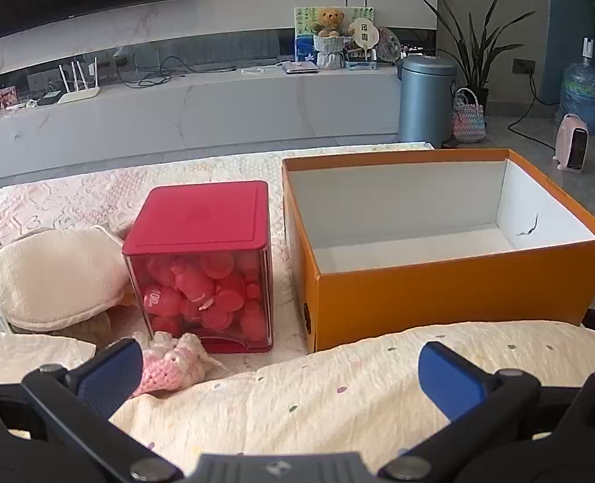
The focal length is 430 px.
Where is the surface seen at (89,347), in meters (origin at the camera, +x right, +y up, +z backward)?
(-0.168, -0.086, -0.318)

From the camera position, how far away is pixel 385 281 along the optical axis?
1.027 feet

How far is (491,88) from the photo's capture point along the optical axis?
7.113 ft

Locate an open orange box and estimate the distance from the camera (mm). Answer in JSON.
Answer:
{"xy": [450, 290], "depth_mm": 328}

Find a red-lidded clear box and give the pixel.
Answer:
[207, 266]

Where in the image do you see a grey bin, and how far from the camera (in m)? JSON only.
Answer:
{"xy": [424, 100], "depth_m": 1.701}

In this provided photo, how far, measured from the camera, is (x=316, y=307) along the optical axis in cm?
32.2

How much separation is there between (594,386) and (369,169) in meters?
0.425

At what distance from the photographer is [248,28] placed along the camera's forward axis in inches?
73.33

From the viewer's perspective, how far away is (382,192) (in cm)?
50.1

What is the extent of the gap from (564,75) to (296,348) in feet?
8.253

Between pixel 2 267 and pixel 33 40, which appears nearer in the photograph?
pixel 2 267

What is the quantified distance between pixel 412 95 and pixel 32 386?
6.074 feet

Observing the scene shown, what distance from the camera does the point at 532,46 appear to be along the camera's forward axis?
2032 millimetres

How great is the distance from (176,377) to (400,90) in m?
1.771

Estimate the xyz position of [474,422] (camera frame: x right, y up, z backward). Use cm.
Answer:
(3.2, -3.2, -6.9)

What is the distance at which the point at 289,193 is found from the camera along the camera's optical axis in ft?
1.391

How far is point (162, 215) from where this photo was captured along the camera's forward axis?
378 millimetres

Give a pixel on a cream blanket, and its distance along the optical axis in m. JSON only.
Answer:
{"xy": [348, 389], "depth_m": 0.211}

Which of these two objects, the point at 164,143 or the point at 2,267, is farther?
the point at 164,143

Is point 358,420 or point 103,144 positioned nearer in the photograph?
point 358,420
